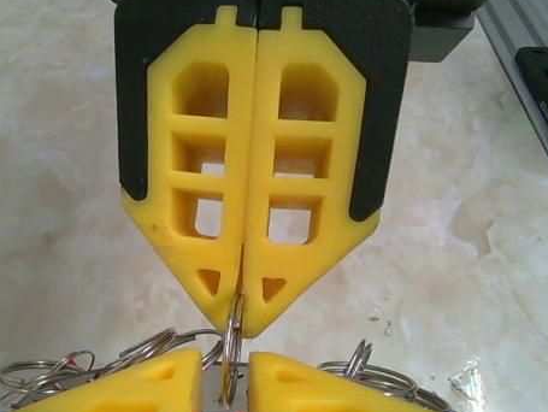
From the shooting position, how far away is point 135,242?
1.021 ft

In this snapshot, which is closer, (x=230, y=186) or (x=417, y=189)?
(x=230, y=186)

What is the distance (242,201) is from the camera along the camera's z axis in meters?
0.092

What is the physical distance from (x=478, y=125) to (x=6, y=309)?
1.231ft

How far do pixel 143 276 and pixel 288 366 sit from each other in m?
0.228

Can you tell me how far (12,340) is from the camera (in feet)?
0.857

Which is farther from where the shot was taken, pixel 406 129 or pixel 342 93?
pixel 406 129

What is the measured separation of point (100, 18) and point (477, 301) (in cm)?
45.8

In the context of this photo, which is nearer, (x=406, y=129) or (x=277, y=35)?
(x=277, y=35)

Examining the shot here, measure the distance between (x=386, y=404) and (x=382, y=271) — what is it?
239mm

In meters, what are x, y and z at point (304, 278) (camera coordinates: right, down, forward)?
(0.006, 0.015, 0.097)

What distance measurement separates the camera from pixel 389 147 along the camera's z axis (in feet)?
0.294

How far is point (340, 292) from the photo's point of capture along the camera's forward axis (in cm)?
29.5

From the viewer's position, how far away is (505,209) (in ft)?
1.131

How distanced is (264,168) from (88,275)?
0.239 m

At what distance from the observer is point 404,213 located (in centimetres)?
33.8

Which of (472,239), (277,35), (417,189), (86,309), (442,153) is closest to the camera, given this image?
(277,35)

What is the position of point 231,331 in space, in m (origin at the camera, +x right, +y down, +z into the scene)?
(-0.009, 0.026, 0.098)

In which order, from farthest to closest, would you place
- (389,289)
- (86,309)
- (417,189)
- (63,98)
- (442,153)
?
(63,98)
(442,153)
(417,189)
(389,289)
(86,309)

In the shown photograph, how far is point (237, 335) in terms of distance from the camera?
0.326 ft

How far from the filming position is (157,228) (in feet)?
0.309

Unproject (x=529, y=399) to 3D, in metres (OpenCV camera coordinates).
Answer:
(0.131, 0.100, 0.259)

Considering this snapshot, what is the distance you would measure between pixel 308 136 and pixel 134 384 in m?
0.052
